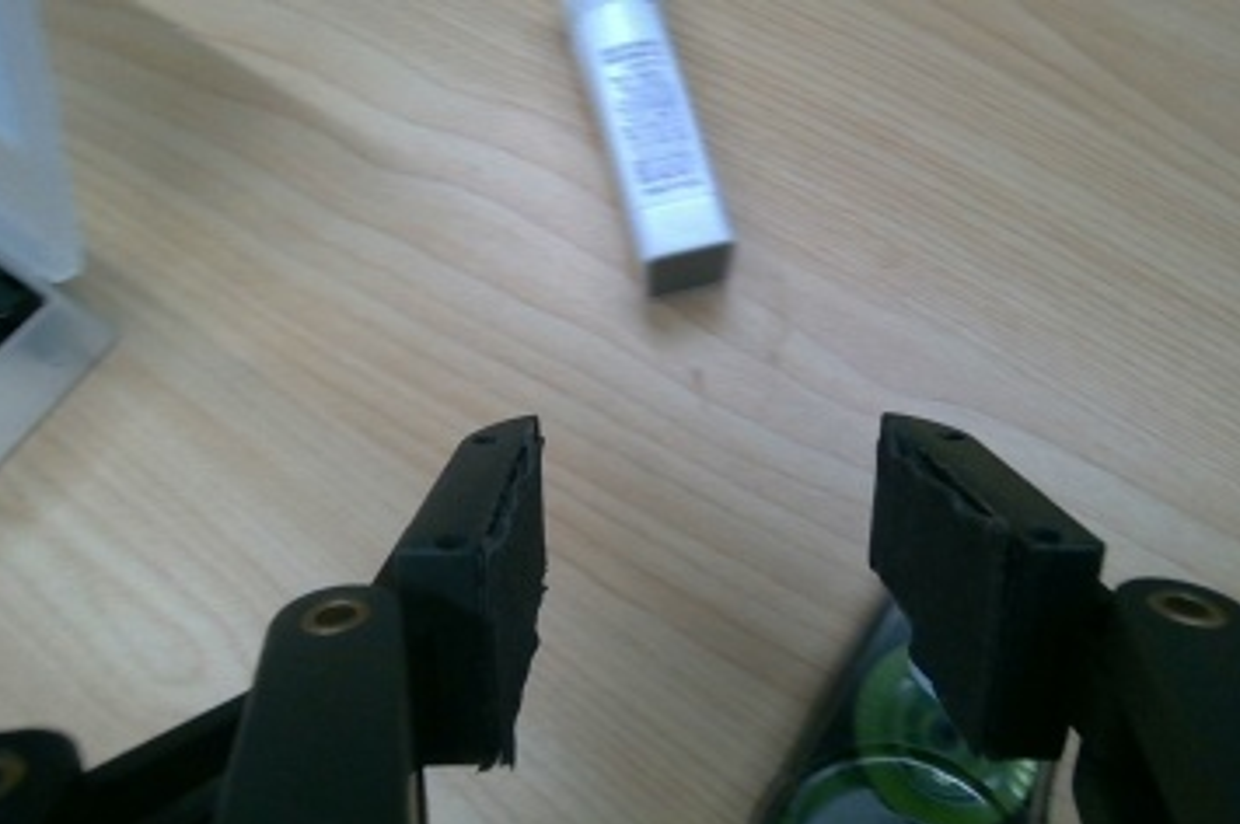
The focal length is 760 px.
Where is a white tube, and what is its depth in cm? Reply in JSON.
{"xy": [647, 137], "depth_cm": 15.8}
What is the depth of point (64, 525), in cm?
15.7
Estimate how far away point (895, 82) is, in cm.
18.8
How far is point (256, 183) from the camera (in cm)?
18.2
